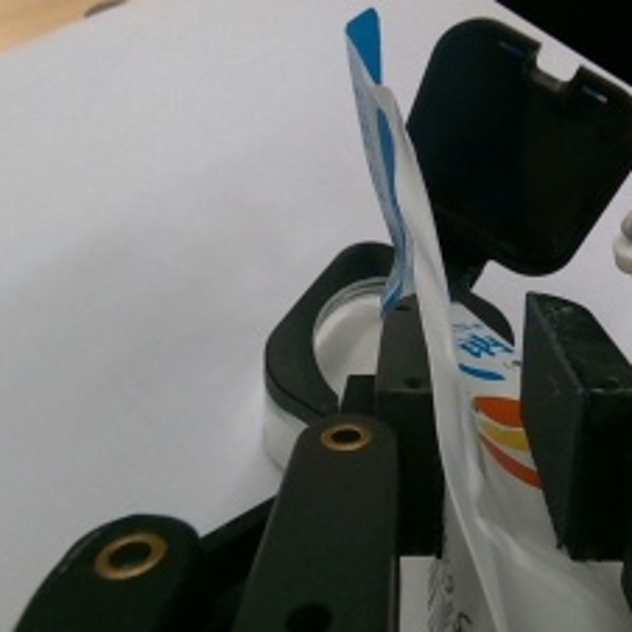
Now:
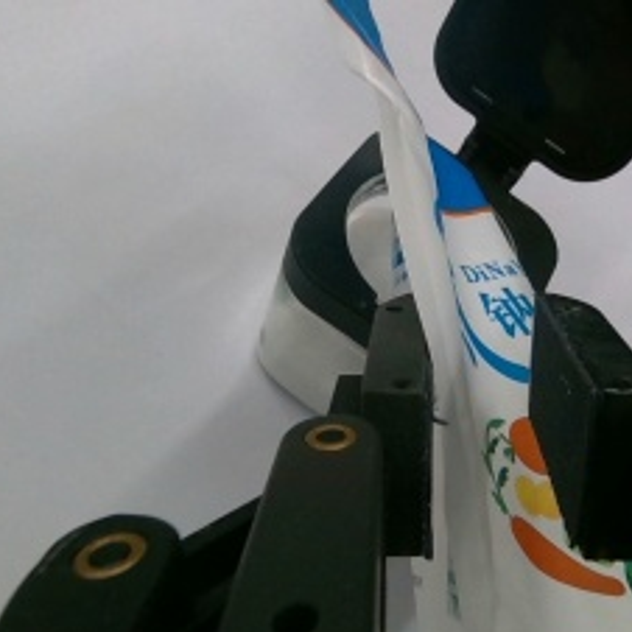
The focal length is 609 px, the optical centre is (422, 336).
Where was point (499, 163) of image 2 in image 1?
[461, 263]
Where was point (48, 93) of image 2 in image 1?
[91, 223]
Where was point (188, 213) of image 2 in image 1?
[206, 318]
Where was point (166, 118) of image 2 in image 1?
[189, 234]
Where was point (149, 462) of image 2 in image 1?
hidden
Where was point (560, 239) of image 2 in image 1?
hidden
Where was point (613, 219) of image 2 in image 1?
[614, 285]
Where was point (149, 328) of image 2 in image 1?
[170, 424]
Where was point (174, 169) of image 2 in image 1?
[195, 278]
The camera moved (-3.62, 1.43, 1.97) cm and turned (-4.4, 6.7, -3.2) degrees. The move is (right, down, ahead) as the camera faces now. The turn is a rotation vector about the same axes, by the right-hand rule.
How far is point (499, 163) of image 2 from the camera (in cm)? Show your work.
In image 1: (461, 263)
Lens distortion: small
Corrected for the turn = (461, 263) rotated by (4.4, -6.7, 3.2) degrees = (395, 215)
Disparity in x = 395 − 499 = -104 px
Pixels from centre = 395 − 422 = -27 px
Depth = (focal length × move right − pixels from centre × move ahead) ÷ disparity = (609 × (-3.62) − (-27) × 1.97) ÷ (-104) = (-2204.58 − (-53.19)) ÷ (-104) = -2151.39 ÷ (-104) = 20.7 cm
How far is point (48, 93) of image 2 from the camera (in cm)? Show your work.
In image 1: (91, 223)
Lens distortion: small
Corrected for the turn = (91, 223) rotated by (4.4, -6.7, 3.2) degrees = (-7, 141)
Disparity in x = -7 − 48 = -55 px
Pixels from centre = -7 − 422 = -429 px
Depth = (focal length × move right − pixels from centre × move ahead) ÷ disparity = (609 × (-3.62) − (-429) × 1.97) ÷ (-55) = (-2204.58 − (-845.13)) ÷ (-55) = -1359.45 ÷ (-55) = 24.7 cm
